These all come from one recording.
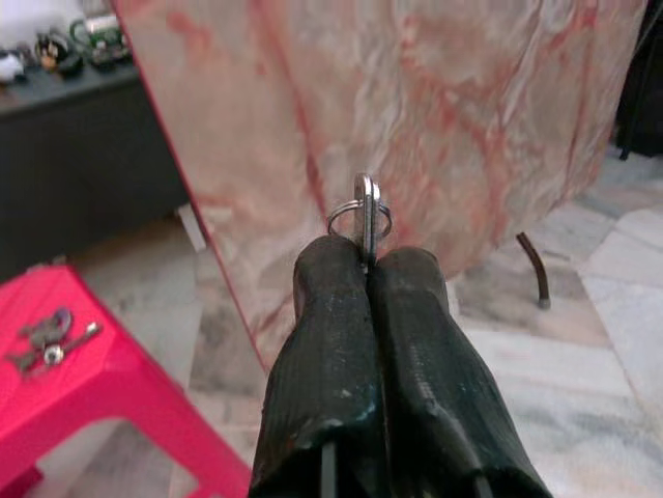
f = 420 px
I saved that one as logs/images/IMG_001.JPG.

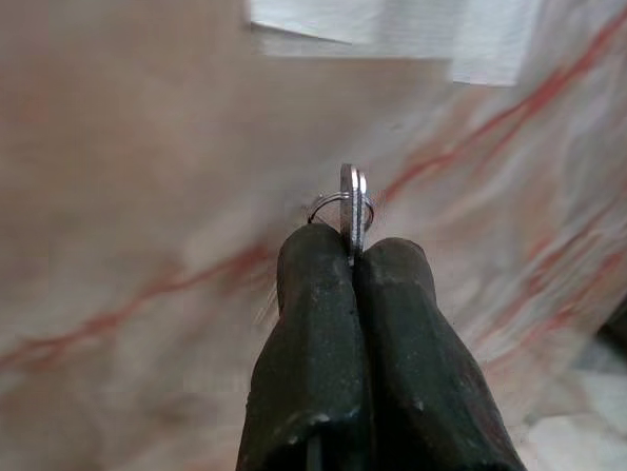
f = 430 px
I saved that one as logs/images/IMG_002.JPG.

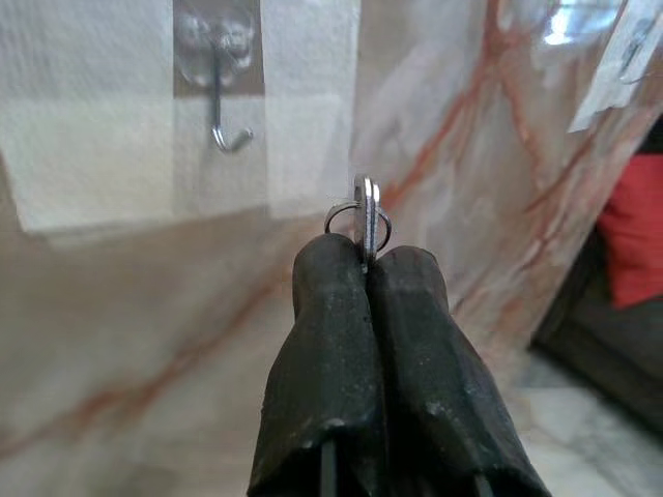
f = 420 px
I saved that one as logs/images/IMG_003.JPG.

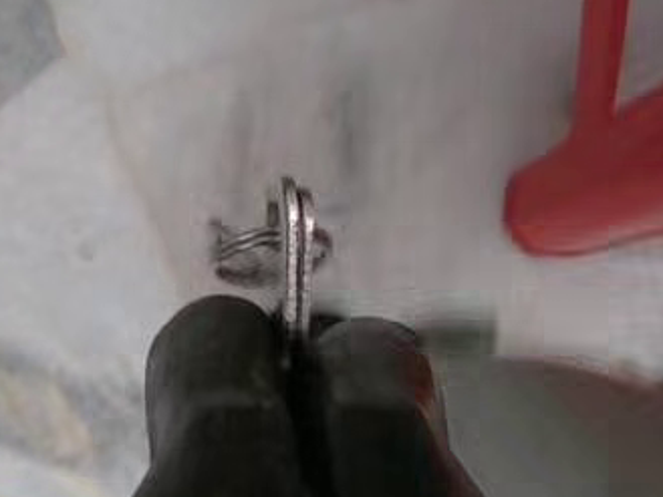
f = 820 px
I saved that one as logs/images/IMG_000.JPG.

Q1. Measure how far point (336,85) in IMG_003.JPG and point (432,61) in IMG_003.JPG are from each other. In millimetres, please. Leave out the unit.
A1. 45

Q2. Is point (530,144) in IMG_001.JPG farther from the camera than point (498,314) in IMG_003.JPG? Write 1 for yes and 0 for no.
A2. 1

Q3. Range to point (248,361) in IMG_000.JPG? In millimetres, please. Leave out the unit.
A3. 81

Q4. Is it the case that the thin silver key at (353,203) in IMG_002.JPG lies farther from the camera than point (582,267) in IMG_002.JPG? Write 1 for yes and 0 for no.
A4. 0

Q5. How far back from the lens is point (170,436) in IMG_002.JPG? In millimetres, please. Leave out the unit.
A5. 161

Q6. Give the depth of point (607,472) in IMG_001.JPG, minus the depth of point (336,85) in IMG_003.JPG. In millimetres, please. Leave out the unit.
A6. 615

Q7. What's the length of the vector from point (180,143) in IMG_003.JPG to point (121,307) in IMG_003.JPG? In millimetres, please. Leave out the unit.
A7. 48

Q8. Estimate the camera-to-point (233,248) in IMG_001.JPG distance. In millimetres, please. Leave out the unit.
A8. 482

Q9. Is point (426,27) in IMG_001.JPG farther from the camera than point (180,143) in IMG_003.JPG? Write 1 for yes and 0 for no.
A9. 1

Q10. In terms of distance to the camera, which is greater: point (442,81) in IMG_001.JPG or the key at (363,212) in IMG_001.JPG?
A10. point (442,81) in IMG_001.JPG

